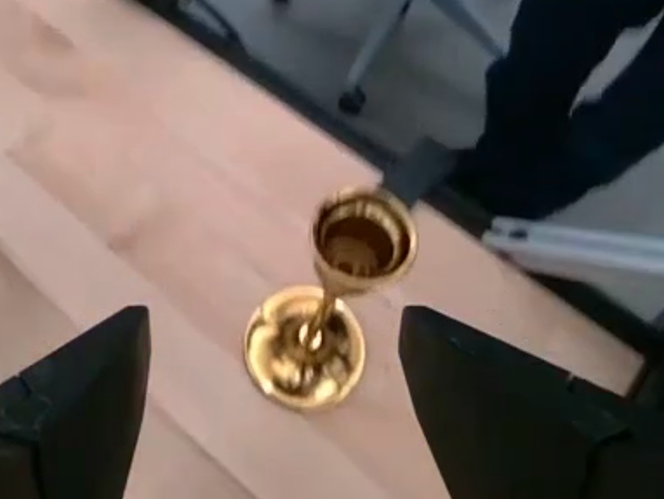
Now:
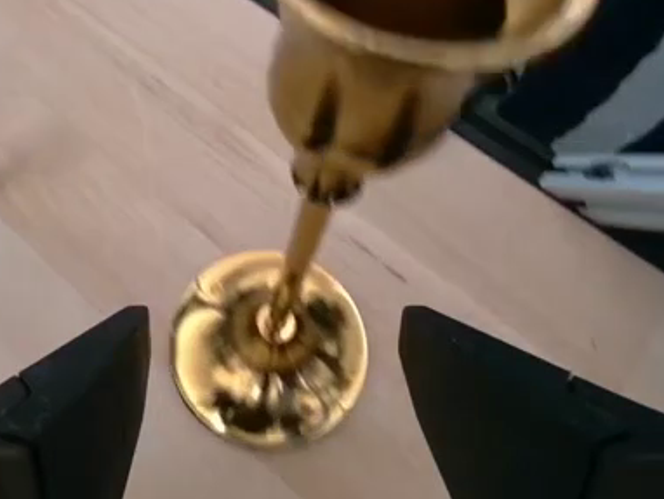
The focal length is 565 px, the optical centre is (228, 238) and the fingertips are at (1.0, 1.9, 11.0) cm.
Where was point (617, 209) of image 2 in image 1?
[532, 261]
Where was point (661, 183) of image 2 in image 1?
[556, 246]
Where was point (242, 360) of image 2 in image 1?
[289, 357]
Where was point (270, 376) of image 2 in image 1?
[306, 367]
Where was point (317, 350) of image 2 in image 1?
[334, 350]
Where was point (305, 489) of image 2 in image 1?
[330, 435]
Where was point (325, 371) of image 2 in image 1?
[339, 363]
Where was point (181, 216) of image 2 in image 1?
[248, 266]
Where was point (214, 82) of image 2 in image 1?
[269, 174]
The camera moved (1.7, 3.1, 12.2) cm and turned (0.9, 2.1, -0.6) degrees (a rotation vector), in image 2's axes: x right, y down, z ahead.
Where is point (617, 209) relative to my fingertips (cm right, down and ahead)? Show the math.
Same point in image 1: (532, 261)
Lens distortion: small
Without the rotation = (532, 261) rotated by (-0.9, -2.1, 0.6) degrees = (506, 272)
Disparity in x = 506 - 617 = -111 px
Pixels from centre = 506 - 228 = 278 px
Depth = (focal length · move right - pixels from centre · move ahead) / disparity = (565 · 1.7 - 278 · 12.2) / (-111) = (960.5 - 3391.6) / (-111) = -2431.1 / (-111) = 21.9 cm
Right of the camera ≈ 15.3 cm
Down from the camera ≈ -1.1 cm
Offset = (right, down, depth) - fingertips = (15.3, -1.1, 21.9) - (1.0, 1.9, 11.0) = (14.3, -3.0, 10.9) cm
Would closing now pinch that exact spot? no
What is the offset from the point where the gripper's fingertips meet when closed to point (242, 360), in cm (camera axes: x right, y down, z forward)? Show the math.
Same point in image 1: (289, 357)
Lens distortion: small
Without the rotation = (289, 357) rotated by (-0.9, -2.1, 0.6) degrees = (267, 366)
Disparity in x = 267 - 242 = 25 px
Pixels from centre = 267 - 228 = 39 px
Depth = (focal length · move right - pixels from centre · move ahead) / disparity = (565 · 1.7 - 39 · 12.2) / 25 = (960.5 - 475.8) / 25 = 484.7 / 25 = 19.4 cm
Right of the camera = (x - centre x) · depth / focal length = (242 - 228) · 19.4 / 565 = 0.5 cm
Down from the camera = (y - centre y) · depth / focal length = (360 - 238) · 19.4 / 565 = 4.2 cm
Offset = (right, down, depth) - fingertips = (0.5, 4.2, 19.4) - (1.0, 1.9, 11.0) = (-0.5, 2.3, 8.4) cm
Would closing now pinch that exact spot? no
